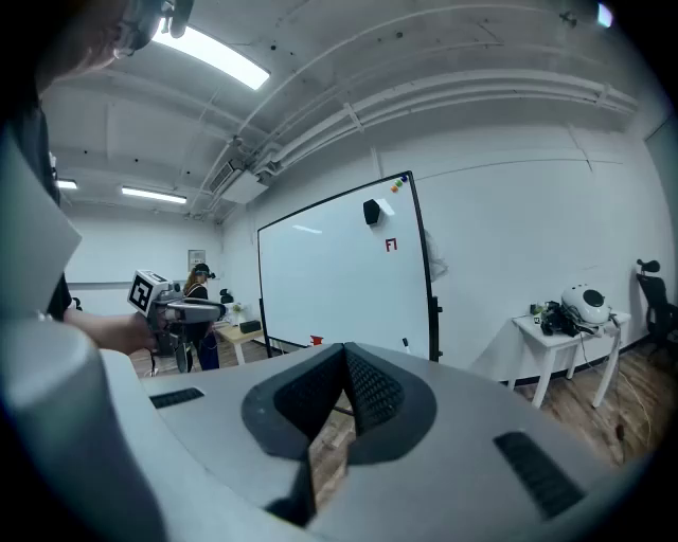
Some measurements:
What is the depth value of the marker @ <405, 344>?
about 2.2 ft
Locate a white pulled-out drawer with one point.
I can't find the white pulled-out drawer in this picture.
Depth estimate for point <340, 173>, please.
about 6.3 ft
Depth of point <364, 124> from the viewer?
about 4.4 ft
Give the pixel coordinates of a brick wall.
I'd need a view that shows the brick wall, and this one doesn't.
